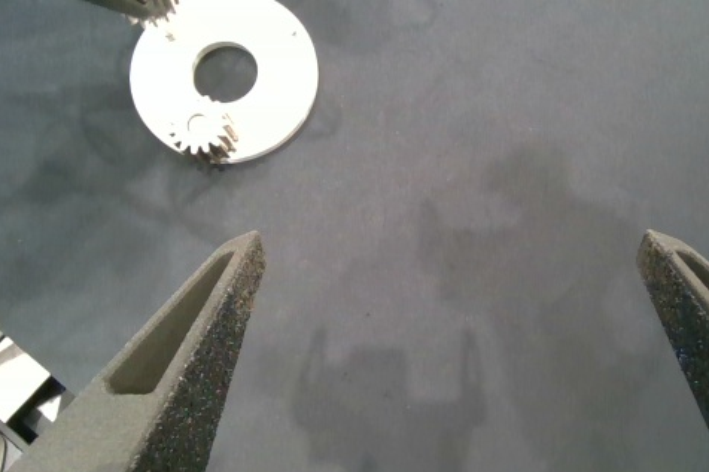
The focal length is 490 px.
If you counted objects on each side of the photo's vertical midline, which side's count, left or right, would include the gear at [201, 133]?
Left.

If detections are sorted by top-left-origin y in descending order, which comes first, the gear or the white disc?
The gear.

